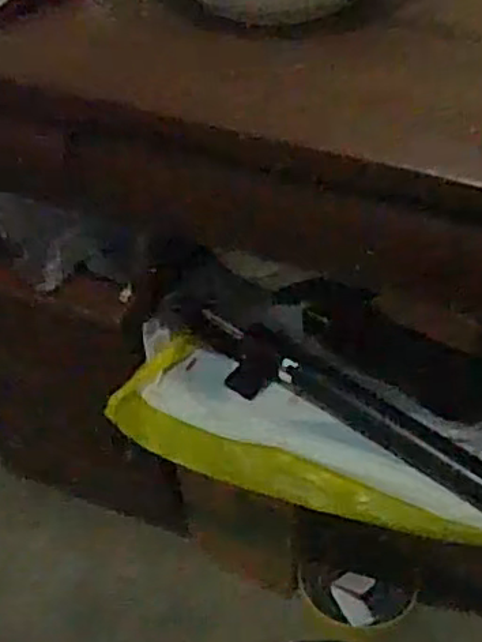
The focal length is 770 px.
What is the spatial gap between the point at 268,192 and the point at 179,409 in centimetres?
20.4

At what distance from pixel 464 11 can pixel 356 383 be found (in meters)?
0.320

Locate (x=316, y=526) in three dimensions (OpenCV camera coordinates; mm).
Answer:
(87, 236, 866)

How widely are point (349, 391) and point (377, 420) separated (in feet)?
0.119

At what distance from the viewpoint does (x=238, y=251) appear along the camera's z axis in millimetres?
702

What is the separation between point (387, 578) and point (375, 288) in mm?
367

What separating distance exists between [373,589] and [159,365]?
0.374m

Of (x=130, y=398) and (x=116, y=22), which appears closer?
(x=116, y=22)

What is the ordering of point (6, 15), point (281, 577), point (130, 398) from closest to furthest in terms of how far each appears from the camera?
point (6, 15), point (130, 398), point (281, 577)

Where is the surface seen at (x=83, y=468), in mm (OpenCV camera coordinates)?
(-195, 182, 947)

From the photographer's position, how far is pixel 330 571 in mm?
862

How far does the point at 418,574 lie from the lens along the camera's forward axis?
0.862 m

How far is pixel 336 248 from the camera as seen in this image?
0.686 meters

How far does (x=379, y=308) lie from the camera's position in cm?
68.6

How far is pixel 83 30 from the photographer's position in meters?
0.578

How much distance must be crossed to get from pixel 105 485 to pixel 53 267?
0.350m

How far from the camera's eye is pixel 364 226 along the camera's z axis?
0.677 m

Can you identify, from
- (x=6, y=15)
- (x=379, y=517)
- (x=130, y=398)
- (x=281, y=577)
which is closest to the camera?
(x=6, y=15)

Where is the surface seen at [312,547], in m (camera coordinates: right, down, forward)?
(0.083, 0.260, 0.866)

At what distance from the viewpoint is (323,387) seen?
0.701 meters

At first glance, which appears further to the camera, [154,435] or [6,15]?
[154,435]

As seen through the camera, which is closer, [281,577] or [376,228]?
[376,228]

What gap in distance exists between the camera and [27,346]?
35.98 inches
